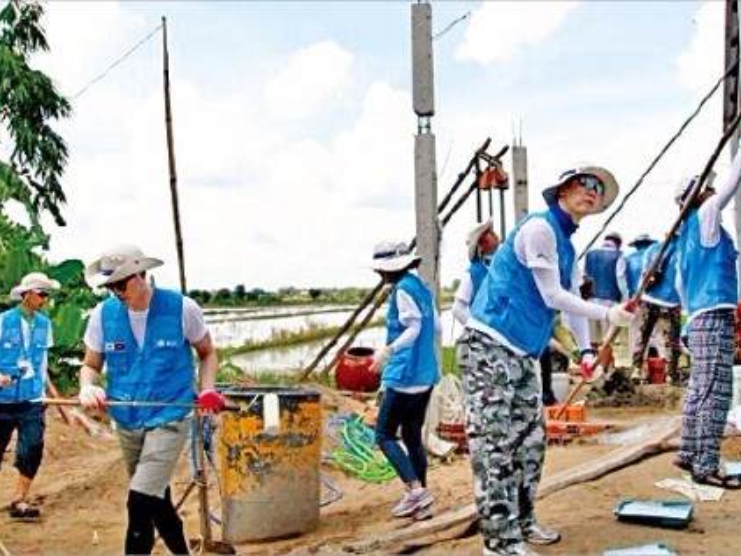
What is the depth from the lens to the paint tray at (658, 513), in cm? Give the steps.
Edges: (613, 513), (693, 514)
Physical size across the line of sight ~ 40.3 cm
Size in pixels = sqrt((693 - 613)**2 + (514 - 513)**2) = 80 px
Focal length ~ 1050 px
Depth = focal length * physical size / size in pixels = 1050 * 40.3 / 80 = 528.9 cm
